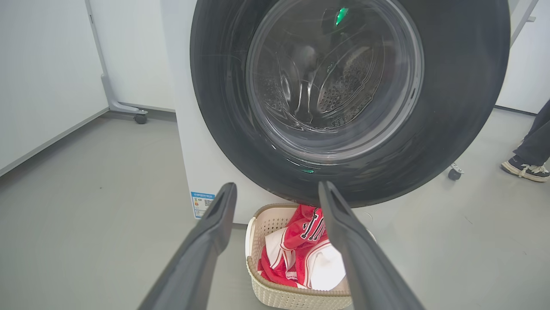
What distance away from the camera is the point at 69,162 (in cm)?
75.9

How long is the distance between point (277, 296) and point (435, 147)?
371 millimetres

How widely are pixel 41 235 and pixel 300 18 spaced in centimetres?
81.7

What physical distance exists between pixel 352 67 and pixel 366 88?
0.052 metres

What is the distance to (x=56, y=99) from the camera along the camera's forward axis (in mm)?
719

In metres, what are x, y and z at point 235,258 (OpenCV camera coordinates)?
(-0.106, 0.279, 0.553)

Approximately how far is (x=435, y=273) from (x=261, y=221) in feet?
1.725

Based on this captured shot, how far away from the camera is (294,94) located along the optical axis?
46.2cm

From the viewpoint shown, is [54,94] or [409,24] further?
[54,94]

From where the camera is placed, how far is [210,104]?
397 millimetres

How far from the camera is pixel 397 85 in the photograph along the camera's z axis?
39.6cm

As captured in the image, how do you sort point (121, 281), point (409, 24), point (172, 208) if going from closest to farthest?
point (409, 24), point (121, 281), point (172, 208)

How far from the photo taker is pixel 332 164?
1.427ft

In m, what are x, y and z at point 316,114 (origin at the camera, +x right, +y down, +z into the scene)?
(0.092, -0.083, 0.482)

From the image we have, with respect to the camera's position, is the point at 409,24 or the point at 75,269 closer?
the point at 409,24

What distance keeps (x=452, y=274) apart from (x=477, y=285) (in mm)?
70

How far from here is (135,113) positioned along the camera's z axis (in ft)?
3.583

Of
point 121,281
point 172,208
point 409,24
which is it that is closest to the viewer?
point 409,24

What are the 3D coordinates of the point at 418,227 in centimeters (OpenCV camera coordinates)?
(50.2, 26.7, 73.5)

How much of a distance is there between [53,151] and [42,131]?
14.6 cm

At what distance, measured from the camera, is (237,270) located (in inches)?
20.75

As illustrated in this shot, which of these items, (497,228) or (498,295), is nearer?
(498,295)

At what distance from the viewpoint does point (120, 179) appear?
2.389 ft
